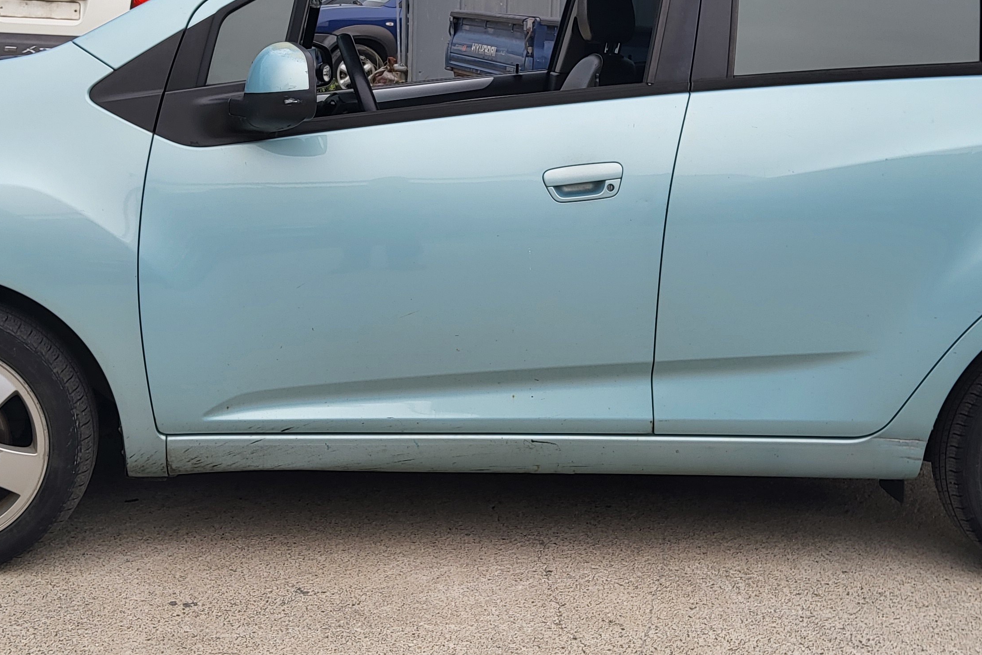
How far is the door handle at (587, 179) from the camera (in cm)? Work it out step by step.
Edges: (543, 183), (622, 175)
Physical size ≈ 15.9 cm
Size in pixels = √((622 - 543)² + (183 - 175)²) = 79 px
Focal length ≈ 1360 px
Depth = focal length · physical size / size in pixels = 1360 · 15.9 / 79 = 273.7 cm
